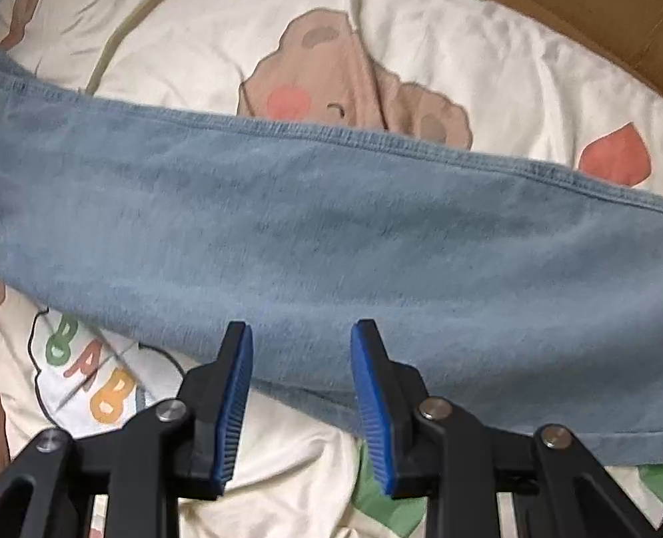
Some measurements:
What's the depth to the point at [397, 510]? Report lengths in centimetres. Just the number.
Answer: 23.0
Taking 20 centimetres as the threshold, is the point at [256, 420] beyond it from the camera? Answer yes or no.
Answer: Yes.
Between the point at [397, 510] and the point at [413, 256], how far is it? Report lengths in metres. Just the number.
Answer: 0.166
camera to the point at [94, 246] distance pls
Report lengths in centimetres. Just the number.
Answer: 26.4
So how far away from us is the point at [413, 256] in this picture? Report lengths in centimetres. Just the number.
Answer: 25.2
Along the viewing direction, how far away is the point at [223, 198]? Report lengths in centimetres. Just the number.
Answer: 26.8
